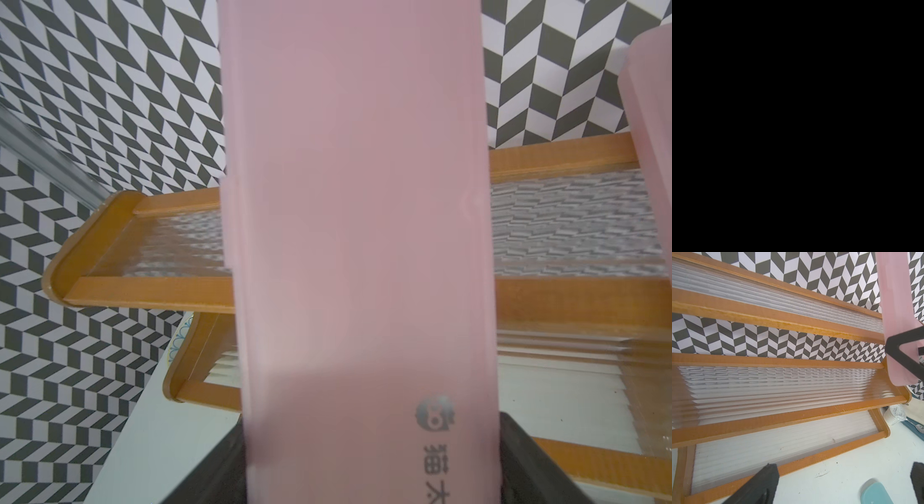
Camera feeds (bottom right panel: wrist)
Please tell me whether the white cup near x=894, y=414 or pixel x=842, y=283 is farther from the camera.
The white cup near x=894, y=414.
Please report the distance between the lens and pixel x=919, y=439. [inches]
17.2 in.
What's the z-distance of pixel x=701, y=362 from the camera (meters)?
0.280 m.
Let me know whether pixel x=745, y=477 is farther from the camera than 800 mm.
No.
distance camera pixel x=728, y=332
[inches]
15.4 in.
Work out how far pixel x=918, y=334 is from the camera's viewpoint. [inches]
4.3 in.
